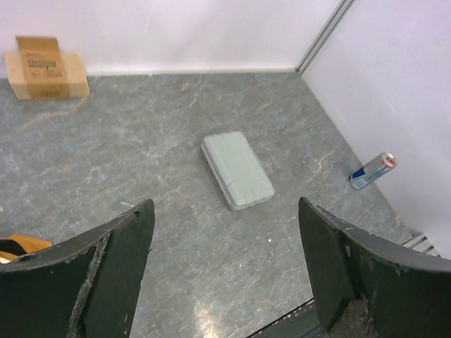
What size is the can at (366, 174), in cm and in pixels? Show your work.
Physical size ~ 13.9 cm
Endpoints: (352, 185), (393, 156)
Size in the image = sqrt((393 - 352)**2 + (185 - 156)**2) = 50 px
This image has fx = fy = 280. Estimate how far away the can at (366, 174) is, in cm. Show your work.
Distance = focal length * physical size / size in the image = 280 * 13.9 / 50 = 77.8 cm
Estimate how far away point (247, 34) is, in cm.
85.5
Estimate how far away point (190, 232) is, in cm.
59.0
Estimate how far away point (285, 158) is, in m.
0.81
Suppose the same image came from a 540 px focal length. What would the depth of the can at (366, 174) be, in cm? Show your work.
Distance = focal length * physical size / size in the image = 540 * 13.9 / 50 = 150.1 cm
